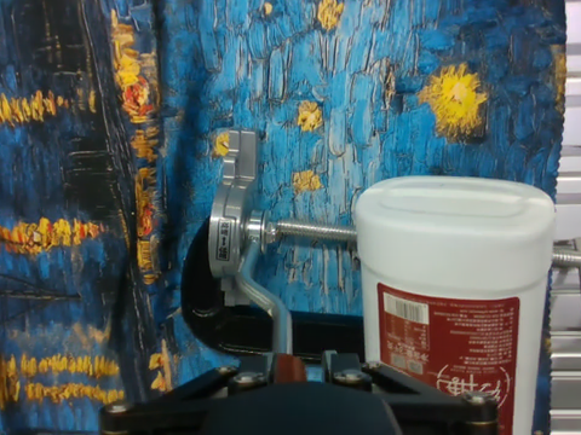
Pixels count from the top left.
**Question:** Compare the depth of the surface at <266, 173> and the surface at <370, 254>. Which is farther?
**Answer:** surface at <266, 173>

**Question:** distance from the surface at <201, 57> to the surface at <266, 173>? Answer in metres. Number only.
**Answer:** 0.107

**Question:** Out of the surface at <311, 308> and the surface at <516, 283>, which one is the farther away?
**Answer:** surface at <311, 308>

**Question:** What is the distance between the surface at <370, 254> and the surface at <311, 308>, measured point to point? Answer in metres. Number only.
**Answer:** 0.138

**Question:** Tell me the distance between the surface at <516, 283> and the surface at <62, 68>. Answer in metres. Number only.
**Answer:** 0.384

